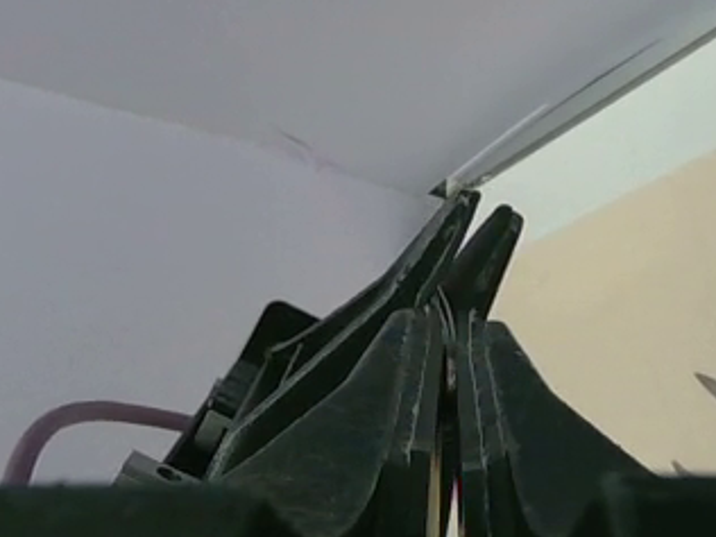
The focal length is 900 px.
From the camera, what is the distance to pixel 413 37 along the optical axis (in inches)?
28.66

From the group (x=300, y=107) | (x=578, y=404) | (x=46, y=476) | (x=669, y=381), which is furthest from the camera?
(x=300, y=107)

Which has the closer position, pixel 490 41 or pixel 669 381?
pixel 669 381

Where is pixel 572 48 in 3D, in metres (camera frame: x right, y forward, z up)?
(0.180, 0.729, 0.185)

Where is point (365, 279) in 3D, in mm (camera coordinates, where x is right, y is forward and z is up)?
(10, 945, -11)

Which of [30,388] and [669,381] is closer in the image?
[669,381]

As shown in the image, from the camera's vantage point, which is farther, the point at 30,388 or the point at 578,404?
the point at 30,388

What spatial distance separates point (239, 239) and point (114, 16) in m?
0.249

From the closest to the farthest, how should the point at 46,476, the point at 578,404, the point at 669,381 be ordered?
the point at 669,381
the point at 578,404
the point at 46,476

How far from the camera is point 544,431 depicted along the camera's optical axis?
9.1cm

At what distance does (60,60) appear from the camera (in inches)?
31.15

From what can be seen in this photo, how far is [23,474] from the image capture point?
2.420ft

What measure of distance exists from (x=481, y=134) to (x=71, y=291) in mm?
405

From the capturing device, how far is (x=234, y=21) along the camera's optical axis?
0.723 meters

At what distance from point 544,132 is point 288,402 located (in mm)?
677

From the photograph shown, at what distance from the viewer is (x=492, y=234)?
0.187 metres

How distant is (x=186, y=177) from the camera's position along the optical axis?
0.879 m

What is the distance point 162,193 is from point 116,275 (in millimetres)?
92

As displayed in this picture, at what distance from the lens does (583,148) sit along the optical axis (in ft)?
2.476

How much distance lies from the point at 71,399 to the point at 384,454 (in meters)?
0.737

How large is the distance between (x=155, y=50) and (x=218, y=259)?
0.208 metres

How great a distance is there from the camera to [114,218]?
837mm

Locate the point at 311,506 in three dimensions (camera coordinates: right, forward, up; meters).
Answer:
(-0.004, 0.073, -0.019)
